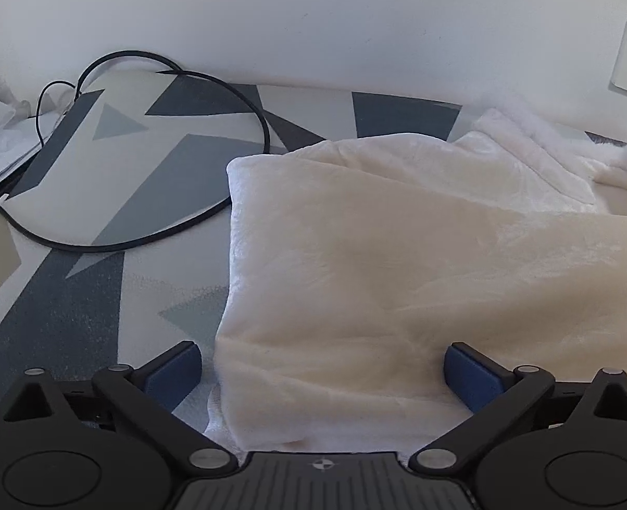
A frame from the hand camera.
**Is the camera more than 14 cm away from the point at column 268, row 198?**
Yes

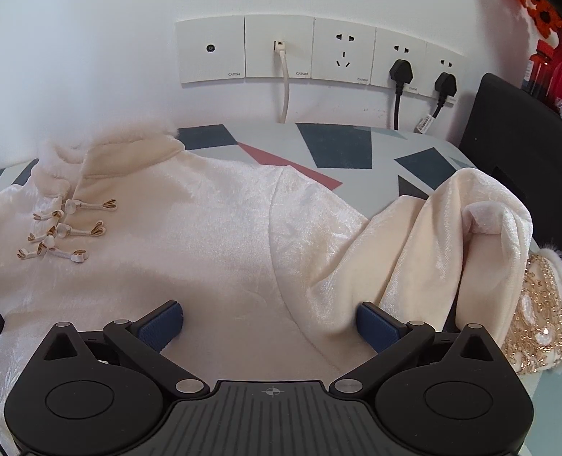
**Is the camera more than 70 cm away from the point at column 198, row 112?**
No

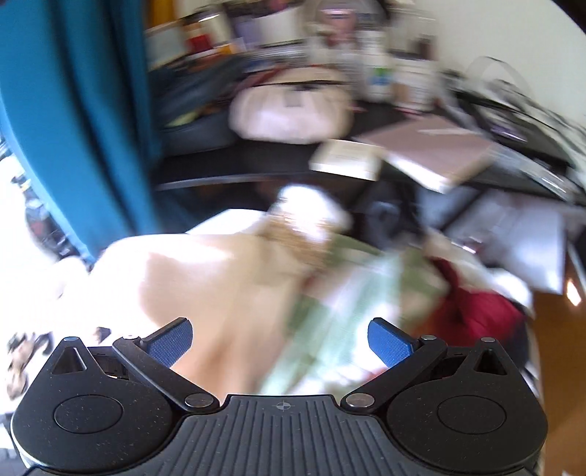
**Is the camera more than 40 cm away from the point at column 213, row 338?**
No

